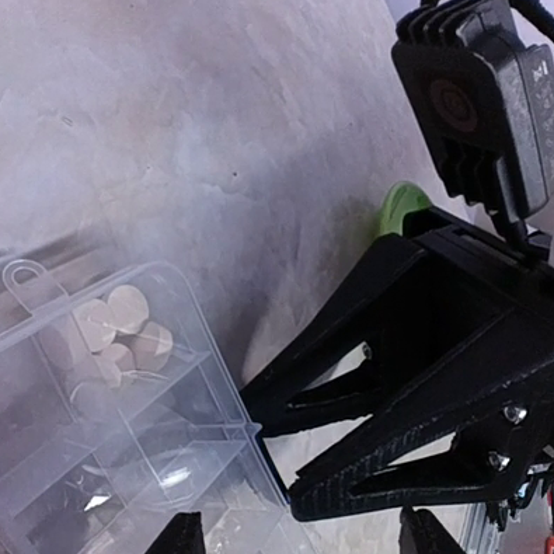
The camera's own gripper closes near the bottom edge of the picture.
Compute the depth of the lid located at (93, 421) in camera coordinates. Answer: 10.7cm.
Which way and how far, horizontally and vertically, to line the fingers up with the lid located at (93, 421)? Answer: 4.8cm to the left, 1.2cm up.
